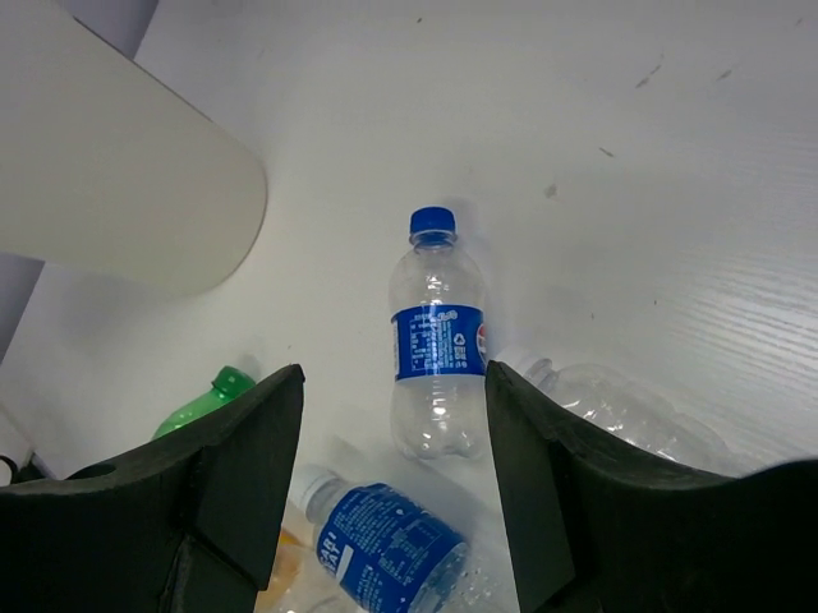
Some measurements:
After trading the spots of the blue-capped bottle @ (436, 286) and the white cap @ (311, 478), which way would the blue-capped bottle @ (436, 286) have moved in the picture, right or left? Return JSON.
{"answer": "left"}
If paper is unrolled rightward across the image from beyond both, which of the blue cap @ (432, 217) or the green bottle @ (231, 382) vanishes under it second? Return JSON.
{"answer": "the blue cap"}
